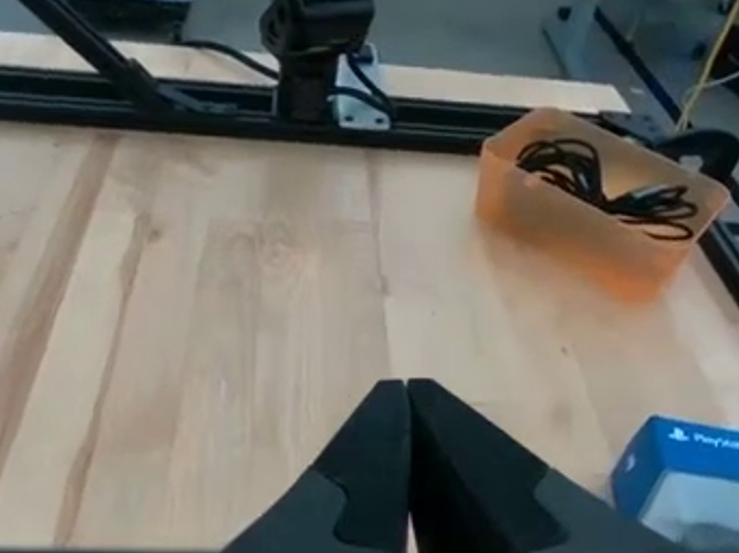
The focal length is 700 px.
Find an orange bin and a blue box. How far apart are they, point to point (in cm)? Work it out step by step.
Orange bin: at (597, 243), depth ≈ 57.8 cm
Blue box: at (707, 478), depth ≈ 36.8 cm
Gap across the image ≈ 13.9 cm
Depth gap = 57.8 - 36.8 = 21.0 cm
Straight-line distance = √(gap across the image² + depth gap²) = √(13.9² + 21.0²) = 25.2 cm
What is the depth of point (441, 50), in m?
2.822
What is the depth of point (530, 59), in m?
2.842
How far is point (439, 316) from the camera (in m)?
0.530
